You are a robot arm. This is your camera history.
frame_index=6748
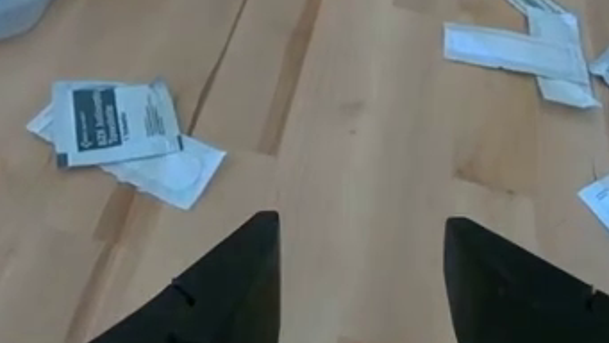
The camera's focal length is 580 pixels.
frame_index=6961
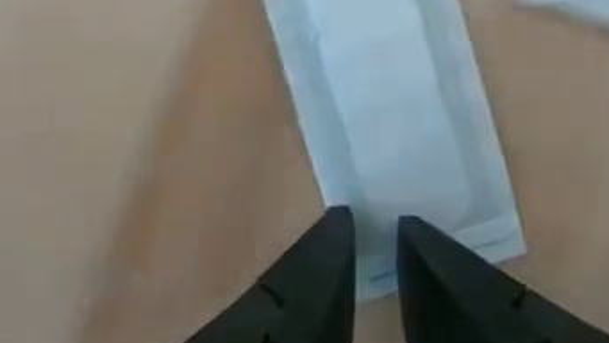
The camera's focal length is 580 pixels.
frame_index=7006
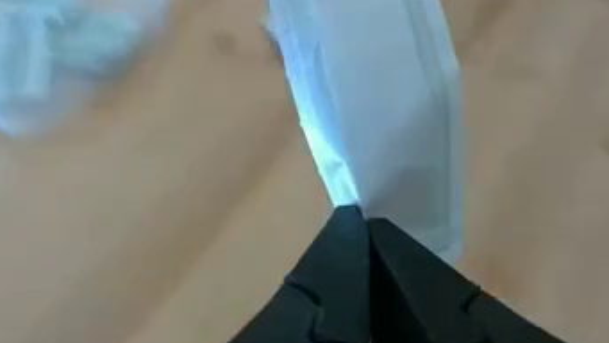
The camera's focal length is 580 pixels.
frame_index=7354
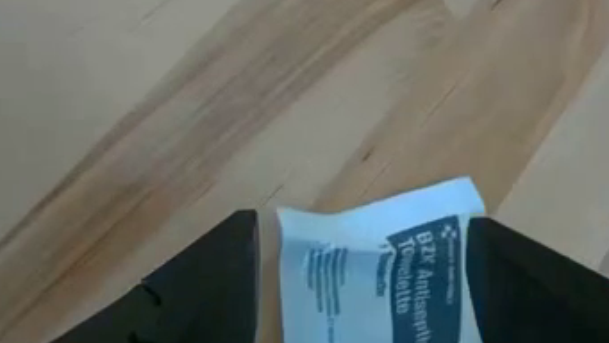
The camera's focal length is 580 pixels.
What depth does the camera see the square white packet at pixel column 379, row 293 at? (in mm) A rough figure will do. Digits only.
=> 141
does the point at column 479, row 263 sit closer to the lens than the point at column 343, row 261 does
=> Yes
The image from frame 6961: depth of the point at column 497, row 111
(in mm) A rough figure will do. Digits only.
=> 88
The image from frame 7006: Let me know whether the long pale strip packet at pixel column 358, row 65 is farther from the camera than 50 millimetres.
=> Yes
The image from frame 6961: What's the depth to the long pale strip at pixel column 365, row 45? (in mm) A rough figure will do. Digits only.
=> 89
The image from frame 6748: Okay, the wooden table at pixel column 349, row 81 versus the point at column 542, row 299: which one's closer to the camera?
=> point at column 542, row 299
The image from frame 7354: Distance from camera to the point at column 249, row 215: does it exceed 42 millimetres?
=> Yes
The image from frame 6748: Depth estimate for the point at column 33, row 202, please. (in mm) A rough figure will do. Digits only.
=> 255
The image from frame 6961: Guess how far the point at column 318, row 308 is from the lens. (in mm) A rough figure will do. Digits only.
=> 71
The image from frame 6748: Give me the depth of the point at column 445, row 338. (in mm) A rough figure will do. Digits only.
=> 244
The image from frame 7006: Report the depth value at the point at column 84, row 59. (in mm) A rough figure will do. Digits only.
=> 324
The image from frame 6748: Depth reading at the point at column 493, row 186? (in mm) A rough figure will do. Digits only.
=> 292
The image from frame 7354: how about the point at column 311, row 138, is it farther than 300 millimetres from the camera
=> No
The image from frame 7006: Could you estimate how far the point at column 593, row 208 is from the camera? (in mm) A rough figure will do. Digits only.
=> 289
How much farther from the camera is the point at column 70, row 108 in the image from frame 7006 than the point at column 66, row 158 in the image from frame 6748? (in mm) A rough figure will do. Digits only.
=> 50
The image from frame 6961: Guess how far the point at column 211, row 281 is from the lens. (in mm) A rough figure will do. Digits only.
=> 97
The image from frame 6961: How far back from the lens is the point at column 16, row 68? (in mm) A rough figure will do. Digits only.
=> 95
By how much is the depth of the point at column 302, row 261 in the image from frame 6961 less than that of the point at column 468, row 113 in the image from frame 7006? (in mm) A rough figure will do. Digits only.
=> 235
